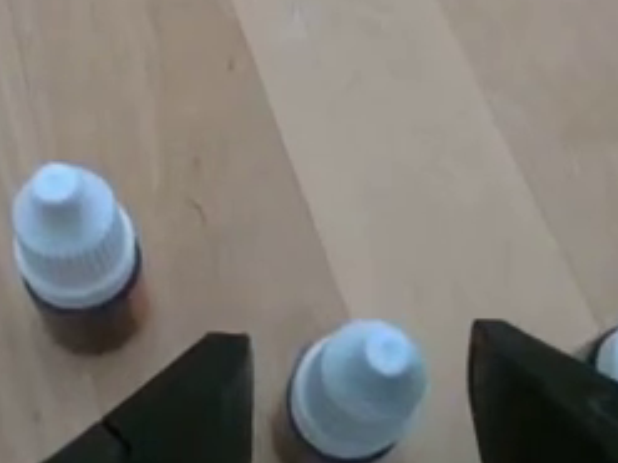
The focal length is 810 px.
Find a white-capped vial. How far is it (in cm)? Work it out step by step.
Location: (357, 387)
Endpoints: (292, 372), (406, 428)
Span in pixels = sqrt((406 - 292)^2 + (428 - 372)^2) = 127 px
Physical span ≈ 1.7 cm
Distance from the camera = focal length * physical span / span in pixels = 810 * 1.7 / 127 = 10.8 cm
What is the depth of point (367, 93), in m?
0.17
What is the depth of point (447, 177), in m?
0.16
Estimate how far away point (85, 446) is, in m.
0.07
